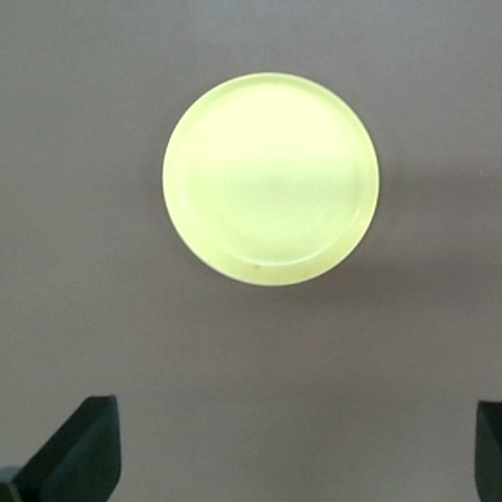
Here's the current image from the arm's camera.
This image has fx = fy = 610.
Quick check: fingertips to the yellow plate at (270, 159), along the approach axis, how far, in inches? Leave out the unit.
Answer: 14.8
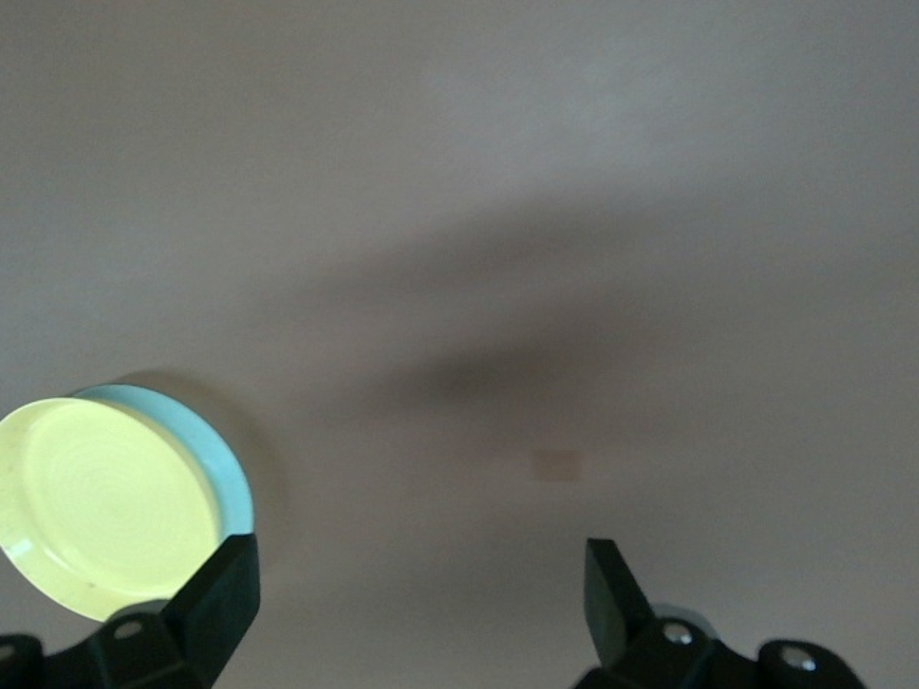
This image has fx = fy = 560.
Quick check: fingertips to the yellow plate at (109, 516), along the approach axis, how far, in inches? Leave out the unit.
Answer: 9.5
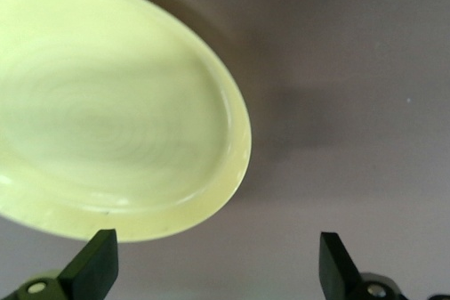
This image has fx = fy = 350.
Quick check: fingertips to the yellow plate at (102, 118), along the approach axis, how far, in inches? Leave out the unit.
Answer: 1.7
